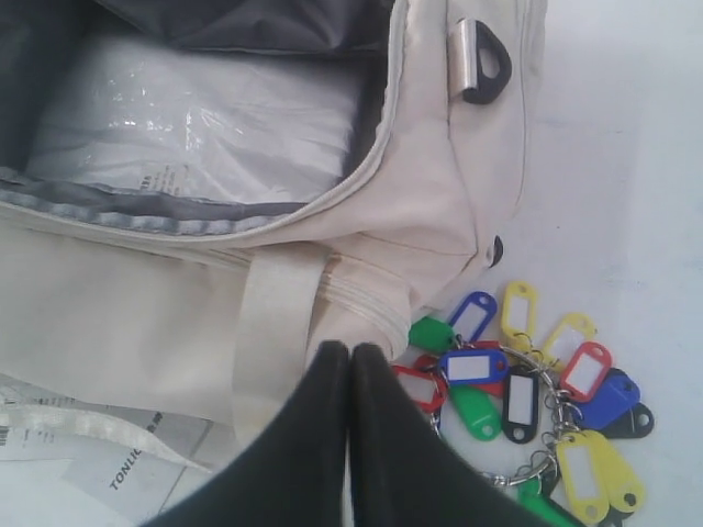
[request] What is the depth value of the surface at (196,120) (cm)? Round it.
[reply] ~39 cm
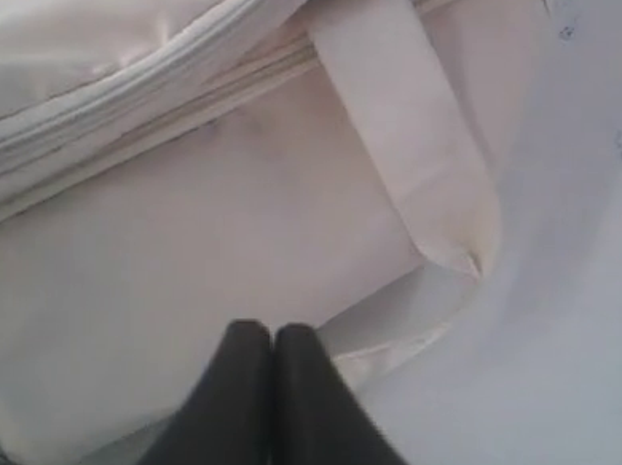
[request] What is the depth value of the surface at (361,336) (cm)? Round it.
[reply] ~36 cm
